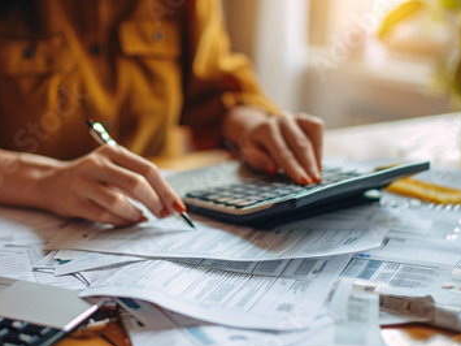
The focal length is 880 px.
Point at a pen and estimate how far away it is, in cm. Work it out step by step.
Pixel: (108, 141)
Edge pixels: (87, 120), (196, 228)
Apparent size = sqrt((196 - 87)^2 + (228 - 120)^2) = 153 px
Actual size ≈ 13.5 cm
Depth = focal length * actual size / apparent size = 880 * 13.5 / 153 = 77.6 cm
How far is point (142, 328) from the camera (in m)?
0.580
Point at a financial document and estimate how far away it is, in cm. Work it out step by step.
Pixel: (224, 239)
Edge pixels: (49, 242), (382, 239)
Apparent size = sqrt((382 - 49)^2 + (242 - 239)^2) = 333 px
Actual size ≈ 26.0 cm
Depth = focal length * actual size / apparent size = 880 * 26.0 / 333 = 68.7 cm
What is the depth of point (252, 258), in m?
0.647
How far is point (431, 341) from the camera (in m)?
0.573
